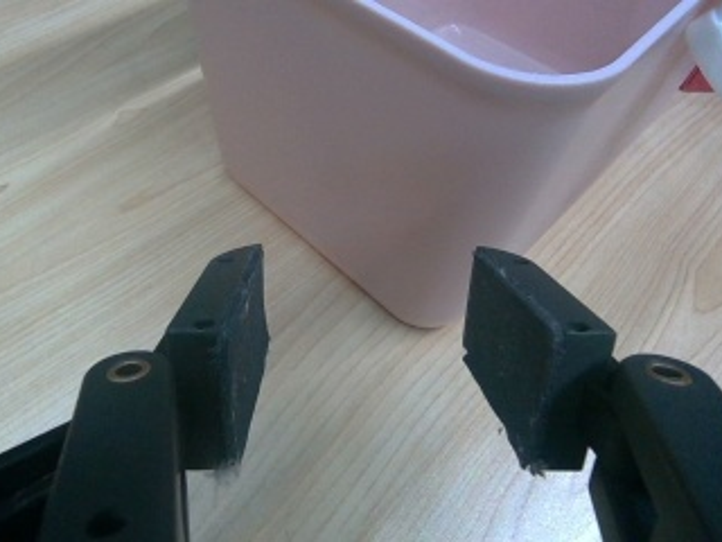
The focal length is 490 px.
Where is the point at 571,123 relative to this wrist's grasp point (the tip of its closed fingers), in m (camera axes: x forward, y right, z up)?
(0.006, 0.049, 0.043)

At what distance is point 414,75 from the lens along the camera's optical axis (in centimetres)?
12.1

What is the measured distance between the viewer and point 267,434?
182 millimetres

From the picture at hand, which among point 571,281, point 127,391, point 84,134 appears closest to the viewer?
point 127,391

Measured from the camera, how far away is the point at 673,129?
0.301 metres

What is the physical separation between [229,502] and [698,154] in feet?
0.998

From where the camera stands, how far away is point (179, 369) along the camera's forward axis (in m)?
0.074

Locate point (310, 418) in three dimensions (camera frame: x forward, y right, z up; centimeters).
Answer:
(18.7, -2.0, -5.7)

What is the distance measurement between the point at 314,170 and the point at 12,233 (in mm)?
153

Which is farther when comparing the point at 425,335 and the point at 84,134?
the point at 84,134

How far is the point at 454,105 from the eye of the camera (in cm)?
11.9

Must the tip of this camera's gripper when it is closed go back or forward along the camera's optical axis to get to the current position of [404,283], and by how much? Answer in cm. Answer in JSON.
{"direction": "forward", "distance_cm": 7.5}

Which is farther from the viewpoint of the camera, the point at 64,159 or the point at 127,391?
the point at 64,159

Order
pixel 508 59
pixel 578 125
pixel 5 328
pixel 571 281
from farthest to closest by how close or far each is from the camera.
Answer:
pixel 508 59
pixel 571 281
pixel 5 328
pixel 578 125

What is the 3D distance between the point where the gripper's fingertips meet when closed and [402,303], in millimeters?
87

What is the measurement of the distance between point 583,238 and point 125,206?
22.6cm

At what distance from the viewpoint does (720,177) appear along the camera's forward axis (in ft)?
0.927

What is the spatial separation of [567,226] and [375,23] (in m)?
0.171

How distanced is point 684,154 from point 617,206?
6.6 centimetres

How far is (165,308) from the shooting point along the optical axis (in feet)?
0.673

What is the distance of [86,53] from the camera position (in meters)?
0.296

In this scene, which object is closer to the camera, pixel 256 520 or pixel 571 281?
pixel 256 520

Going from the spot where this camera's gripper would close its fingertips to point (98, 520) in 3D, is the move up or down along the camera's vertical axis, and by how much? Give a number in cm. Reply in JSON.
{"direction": "down", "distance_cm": 1.7}

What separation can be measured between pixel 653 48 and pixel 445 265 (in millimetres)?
81

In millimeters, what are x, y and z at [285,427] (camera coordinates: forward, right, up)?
(184, -29, -59)

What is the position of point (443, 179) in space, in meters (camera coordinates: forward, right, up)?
(0.139, 0.023, 0.026)

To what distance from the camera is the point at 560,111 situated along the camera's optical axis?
0.114 meters
